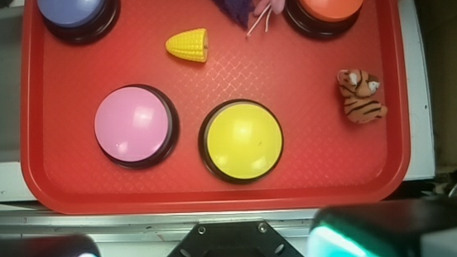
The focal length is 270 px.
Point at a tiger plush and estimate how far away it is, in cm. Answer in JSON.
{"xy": [361, 98], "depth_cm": 25.7}
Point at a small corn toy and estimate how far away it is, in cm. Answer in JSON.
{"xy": [188, 44], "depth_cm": 26.1}
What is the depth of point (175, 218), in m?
0.279
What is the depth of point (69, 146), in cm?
28.3
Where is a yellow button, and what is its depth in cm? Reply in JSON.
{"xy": [241, 140], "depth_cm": 25.3}
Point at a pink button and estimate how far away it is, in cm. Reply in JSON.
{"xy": [133, 125], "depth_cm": 25.2}
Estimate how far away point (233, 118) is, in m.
0.254
